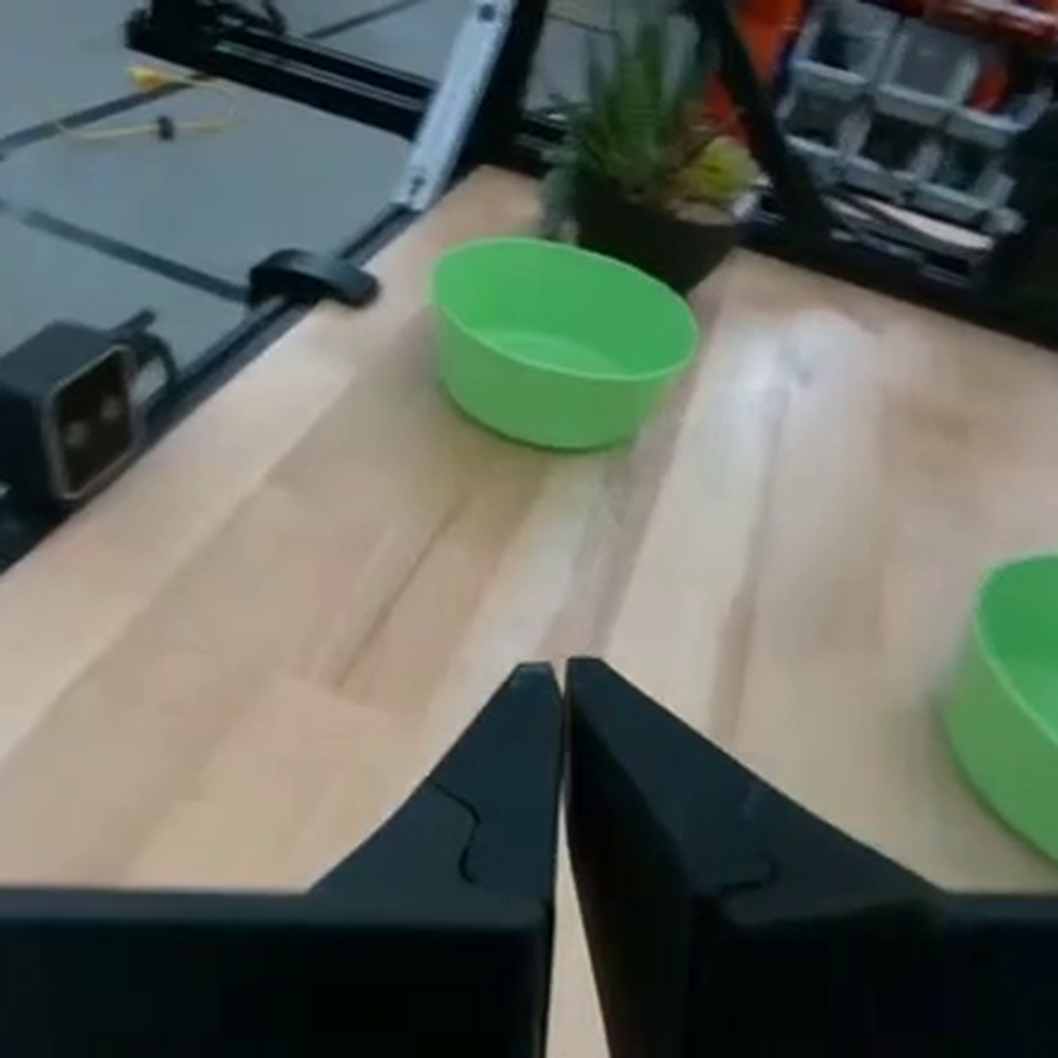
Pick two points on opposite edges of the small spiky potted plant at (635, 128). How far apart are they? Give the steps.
True size ≈ 10.3 cm
Endpoints: (571, 100), (753, 181)
Size in pixels = √((753 − 571)² + (181 − 100)²) = 199 px
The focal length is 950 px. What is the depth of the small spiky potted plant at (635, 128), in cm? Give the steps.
Distance from the camera = focal length × true size ÷ size in pixels = 950 × 10.3 ÷ 199 = 49.2 cm
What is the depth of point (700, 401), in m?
0.447
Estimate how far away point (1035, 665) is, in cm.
34.1
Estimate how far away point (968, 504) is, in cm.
42.4
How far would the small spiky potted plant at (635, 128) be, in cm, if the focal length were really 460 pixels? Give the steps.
Distance from the camera = focal length × true size ÷ size in pixels = 460 × 10.3 ÷ 199 = 23.8 cm
